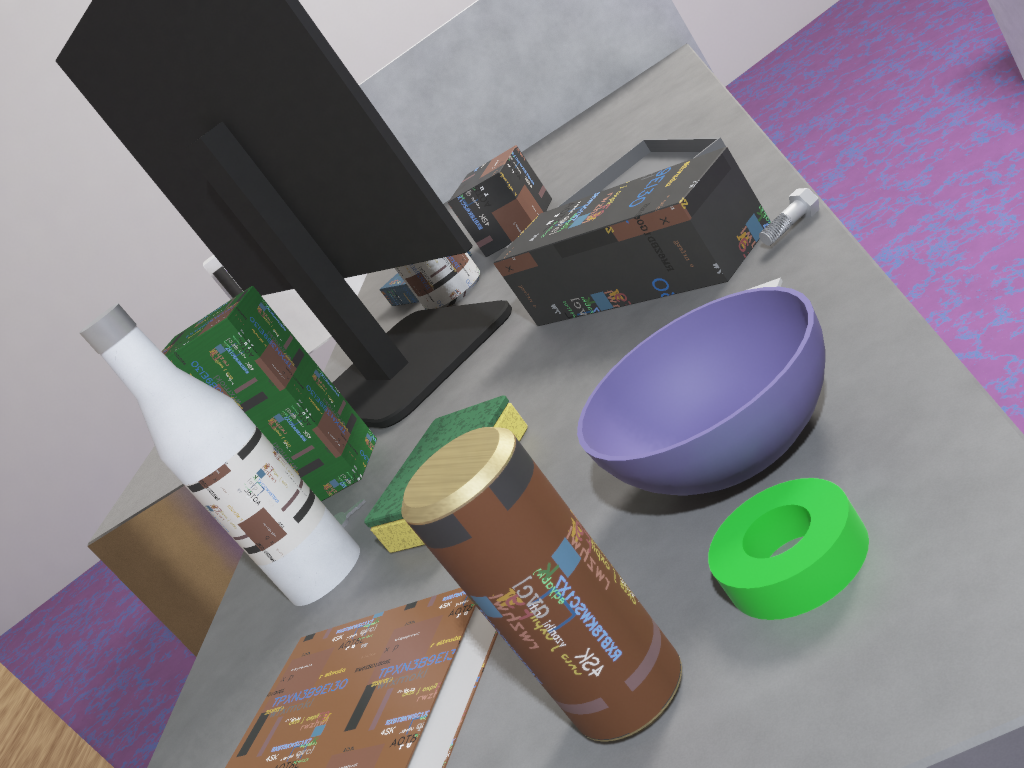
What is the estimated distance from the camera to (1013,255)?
2.10 m

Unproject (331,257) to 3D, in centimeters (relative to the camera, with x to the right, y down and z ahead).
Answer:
(-16.2, -11.4, 95.8)

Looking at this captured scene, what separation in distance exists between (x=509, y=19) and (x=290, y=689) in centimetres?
111.5

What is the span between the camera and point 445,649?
1.740ft

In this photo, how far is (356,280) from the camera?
2.49 metres

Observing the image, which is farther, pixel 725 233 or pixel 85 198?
pixel 85 198

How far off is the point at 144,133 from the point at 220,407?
1.639 feet

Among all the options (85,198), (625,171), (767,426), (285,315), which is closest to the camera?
(767,426)

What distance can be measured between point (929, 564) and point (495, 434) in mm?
176

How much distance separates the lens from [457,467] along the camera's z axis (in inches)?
15.91

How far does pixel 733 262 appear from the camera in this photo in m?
0.75

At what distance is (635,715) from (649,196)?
1.439ft

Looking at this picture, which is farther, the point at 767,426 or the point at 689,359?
the point at 689,359

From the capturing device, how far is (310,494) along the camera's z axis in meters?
0.72

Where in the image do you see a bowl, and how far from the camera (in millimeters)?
[706, 390], 601 millimeters

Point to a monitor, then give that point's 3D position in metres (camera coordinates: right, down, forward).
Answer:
(282,174), at (-0.195, -0.178, 0.905)

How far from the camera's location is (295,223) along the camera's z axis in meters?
0.94

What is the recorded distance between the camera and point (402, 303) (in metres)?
1.24

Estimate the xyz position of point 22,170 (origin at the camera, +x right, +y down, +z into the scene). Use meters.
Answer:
(-1.768, -0.771, 3.849)
